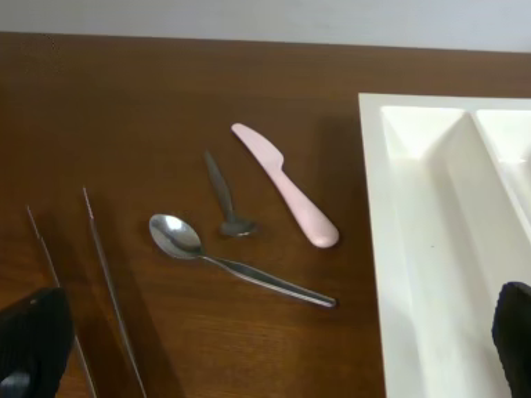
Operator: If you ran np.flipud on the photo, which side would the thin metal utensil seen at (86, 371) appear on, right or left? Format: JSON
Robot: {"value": "left"}
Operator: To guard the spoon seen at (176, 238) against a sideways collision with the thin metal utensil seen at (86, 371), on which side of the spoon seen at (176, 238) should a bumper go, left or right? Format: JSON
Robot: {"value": "left"}
